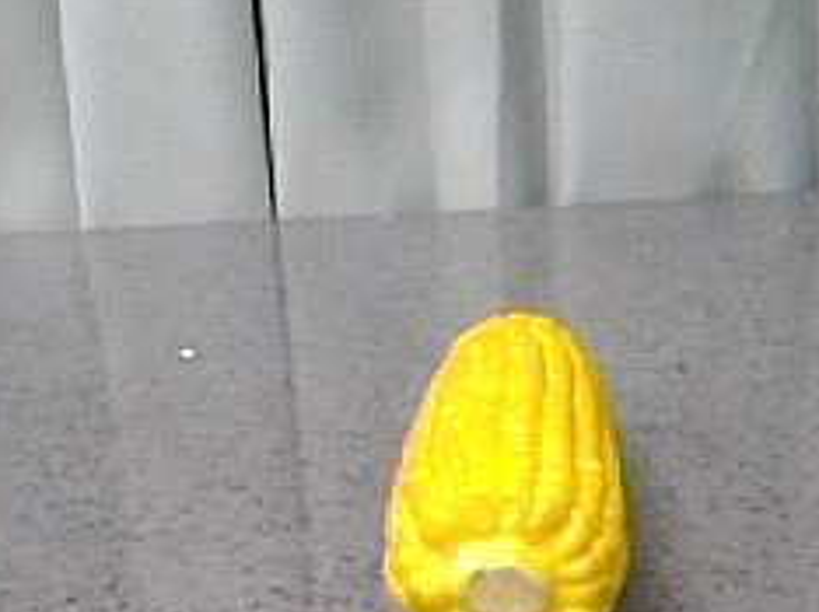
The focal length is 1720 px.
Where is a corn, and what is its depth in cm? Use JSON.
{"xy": [509, 491], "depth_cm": 34.8}
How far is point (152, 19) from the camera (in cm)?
75.8
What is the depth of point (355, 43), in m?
0.76
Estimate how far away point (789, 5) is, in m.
0.73
